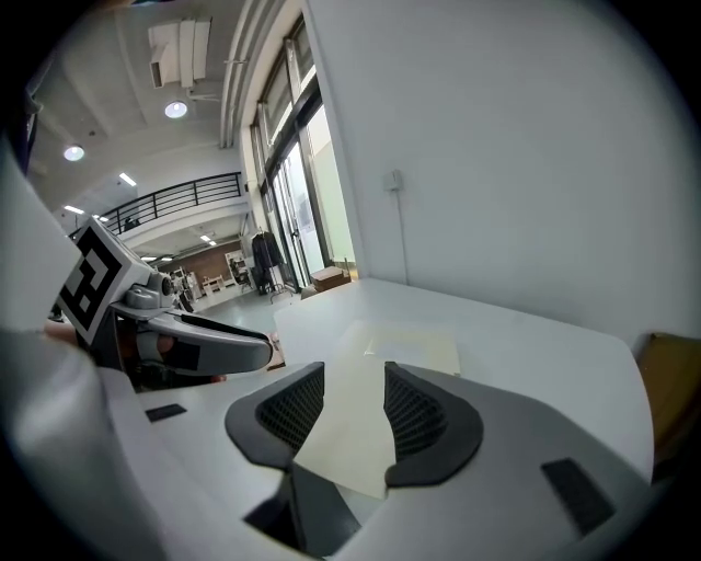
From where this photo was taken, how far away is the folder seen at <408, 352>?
Approximately 30 centimetres.

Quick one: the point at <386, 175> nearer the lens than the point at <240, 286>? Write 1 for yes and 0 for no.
1

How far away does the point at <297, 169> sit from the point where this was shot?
Approximately 193 centimetres.

